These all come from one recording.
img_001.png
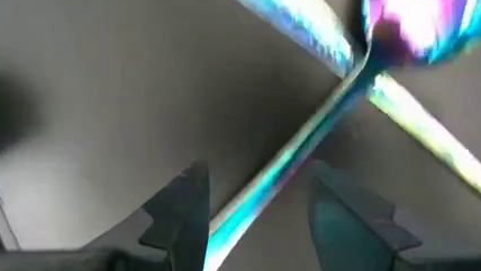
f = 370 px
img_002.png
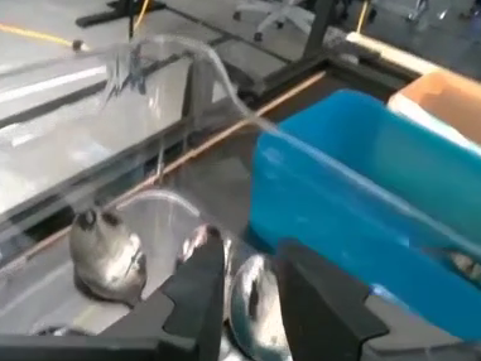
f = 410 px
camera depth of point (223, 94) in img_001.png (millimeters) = 141
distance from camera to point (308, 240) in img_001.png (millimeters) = 148
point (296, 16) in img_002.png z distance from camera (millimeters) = 2842
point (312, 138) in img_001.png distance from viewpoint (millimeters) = 139
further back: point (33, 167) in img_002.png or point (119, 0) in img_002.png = point (119, 0) in img_002.png
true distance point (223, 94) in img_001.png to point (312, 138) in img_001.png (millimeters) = 38
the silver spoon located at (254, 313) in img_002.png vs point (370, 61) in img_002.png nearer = silver spoon located at (254, 313) in img_002.png
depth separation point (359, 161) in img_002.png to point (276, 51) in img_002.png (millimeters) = 2309
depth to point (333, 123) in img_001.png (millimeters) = 138
